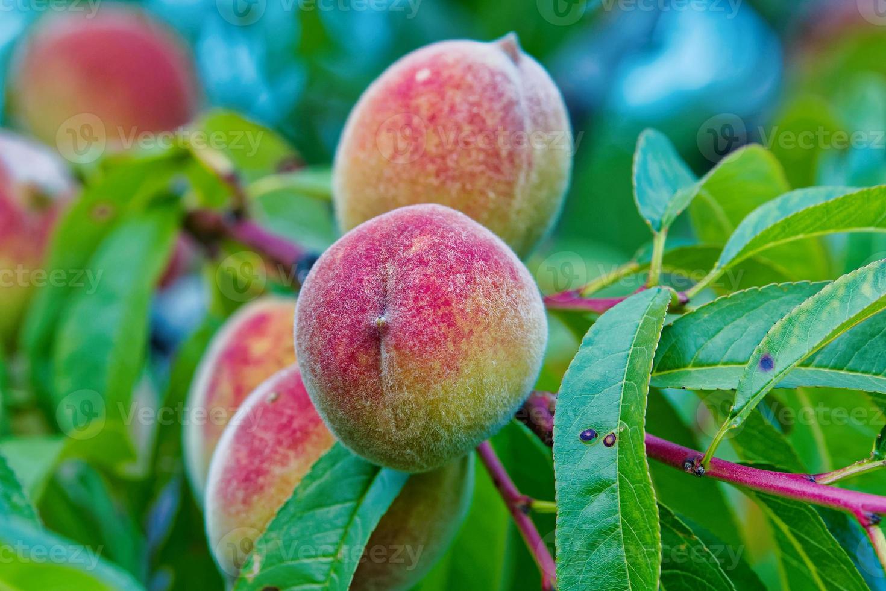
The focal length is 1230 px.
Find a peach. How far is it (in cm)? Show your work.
Position in the image: (417, 337)
Edge pixels: (386, 464), (452, 209)
Size in pixels = sqrt((452 - 386)^2 + (464 - 209)^2) = 263 px
Real size ≈ 5.8 cm
Distance = focal length * real size / size in pixels = 1230 * 5.8 / 263 = 27.1 cm
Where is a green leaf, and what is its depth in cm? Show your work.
Position in the image: (81, 247)
Edge pixels: (25, 353), (140, 160)
Size in pixels = sqrt((140 - 25)^2 + (353 - 160)^2) = 225 px
Real size ≈ 7.5 cm
Distance = focal length * real size / size in pixels = 1230 * 7.5 / 225 = 41.0 cm
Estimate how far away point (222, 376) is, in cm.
35.7
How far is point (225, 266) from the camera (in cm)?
42.5
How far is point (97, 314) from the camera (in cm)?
38.9
